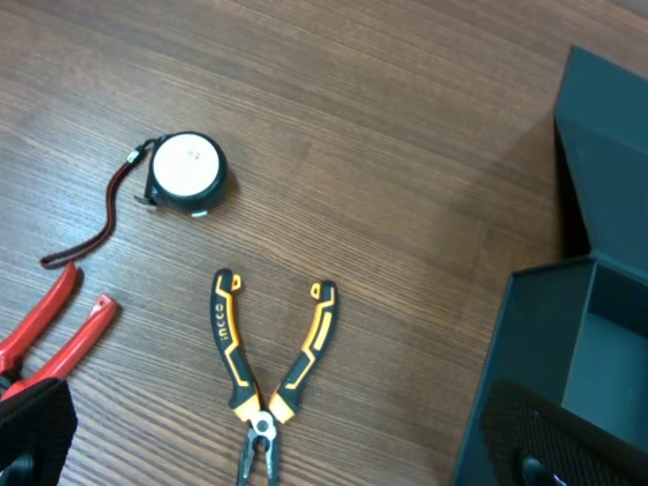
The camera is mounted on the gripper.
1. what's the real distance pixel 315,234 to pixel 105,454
21.2 cm
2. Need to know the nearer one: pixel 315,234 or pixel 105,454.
pixel 105,454
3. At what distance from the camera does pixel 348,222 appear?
35.1 cm
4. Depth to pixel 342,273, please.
34.1 cm
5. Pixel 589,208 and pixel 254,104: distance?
26.0 cm
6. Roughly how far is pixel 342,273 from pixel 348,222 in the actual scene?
4.2 cm
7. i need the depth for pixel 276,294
32.5 cm
